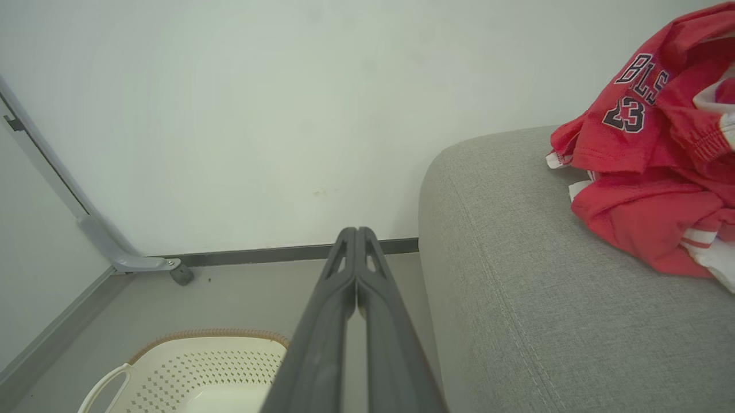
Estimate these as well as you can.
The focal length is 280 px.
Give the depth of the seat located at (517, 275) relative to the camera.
Roughly 0.252 m from the viewpoint.
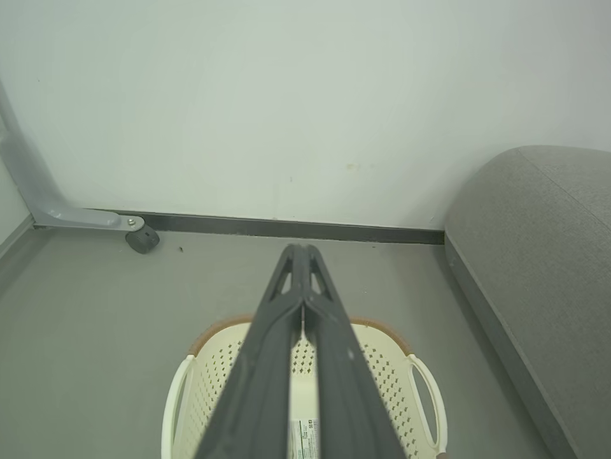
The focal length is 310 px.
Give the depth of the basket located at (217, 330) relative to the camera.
Roughly 0.401 m from the viewpoint.
